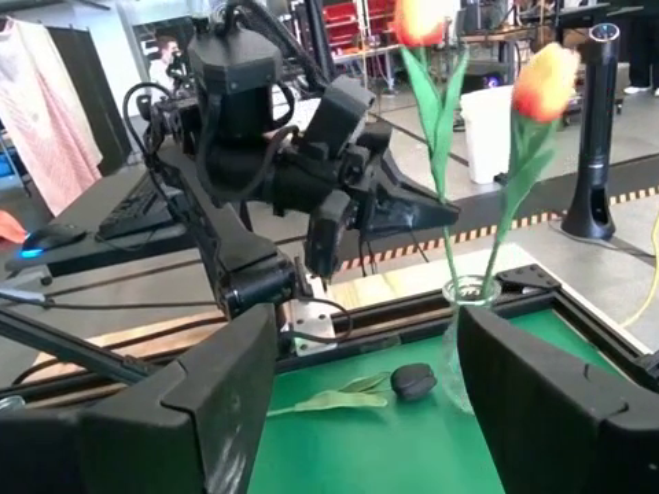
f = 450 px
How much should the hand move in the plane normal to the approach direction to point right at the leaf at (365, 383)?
3.1 cm to the right and 25.6 cm down
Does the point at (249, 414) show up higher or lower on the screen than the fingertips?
lower
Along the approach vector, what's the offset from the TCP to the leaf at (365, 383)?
31.3 cm
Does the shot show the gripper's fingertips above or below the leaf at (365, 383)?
above
